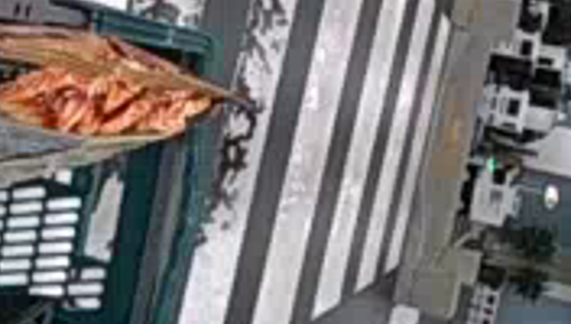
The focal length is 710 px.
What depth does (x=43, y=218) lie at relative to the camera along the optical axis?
44.6 cm

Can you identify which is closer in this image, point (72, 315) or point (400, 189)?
point (72, 315)

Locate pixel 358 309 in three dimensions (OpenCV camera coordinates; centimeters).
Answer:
(54.7, 108.1, 530.0)

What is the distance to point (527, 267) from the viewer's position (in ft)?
45.29

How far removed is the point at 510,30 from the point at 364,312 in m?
2.92

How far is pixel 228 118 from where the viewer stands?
2.52m

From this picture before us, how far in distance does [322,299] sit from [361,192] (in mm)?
719

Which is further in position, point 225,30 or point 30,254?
point 225,30

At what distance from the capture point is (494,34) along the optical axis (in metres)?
6.40

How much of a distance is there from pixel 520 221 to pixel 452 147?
7552 mm

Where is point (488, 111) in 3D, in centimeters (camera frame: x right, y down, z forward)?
(256.4, -64.1, 876.3)

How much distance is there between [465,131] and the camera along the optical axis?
7.44 metres

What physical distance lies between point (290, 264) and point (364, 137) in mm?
1136

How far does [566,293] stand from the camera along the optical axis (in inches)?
534.36

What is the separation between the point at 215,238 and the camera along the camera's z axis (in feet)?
8.75

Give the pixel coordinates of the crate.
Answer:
[170,277]

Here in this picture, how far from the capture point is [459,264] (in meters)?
7.99

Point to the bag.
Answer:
(34,95)

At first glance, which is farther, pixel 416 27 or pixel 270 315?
pixel 416 27
